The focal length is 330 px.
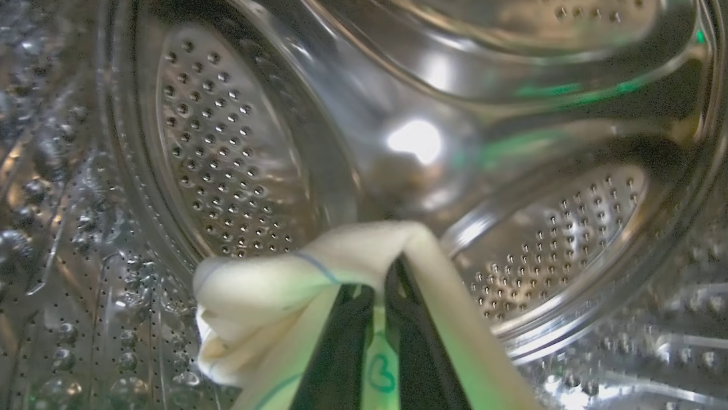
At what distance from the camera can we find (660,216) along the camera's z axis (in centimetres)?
27.1

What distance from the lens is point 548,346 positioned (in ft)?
0.978

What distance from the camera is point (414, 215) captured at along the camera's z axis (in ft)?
0.973

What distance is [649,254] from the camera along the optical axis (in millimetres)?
272

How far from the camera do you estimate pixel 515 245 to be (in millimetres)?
295

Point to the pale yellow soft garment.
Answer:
(255,297)

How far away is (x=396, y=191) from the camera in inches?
11.58

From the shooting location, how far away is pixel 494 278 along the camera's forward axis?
0.303 meters
